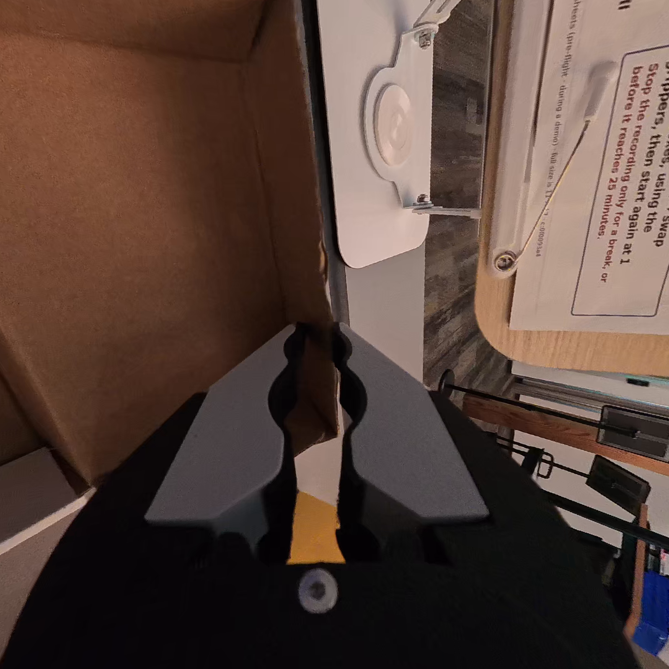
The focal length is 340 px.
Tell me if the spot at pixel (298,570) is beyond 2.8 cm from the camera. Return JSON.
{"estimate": true}
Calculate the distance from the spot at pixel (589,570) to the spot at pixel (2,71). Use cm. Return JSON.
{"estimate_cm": 17.4}
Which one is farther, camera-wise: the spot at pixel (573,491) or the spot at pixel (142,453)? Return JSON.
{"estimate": "spot at pixel (573,491)"}
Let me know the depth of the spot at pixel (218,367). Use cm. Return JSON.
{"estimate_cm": 15.1}
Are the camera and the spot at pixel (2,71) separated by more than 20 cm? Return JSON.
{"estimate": false}
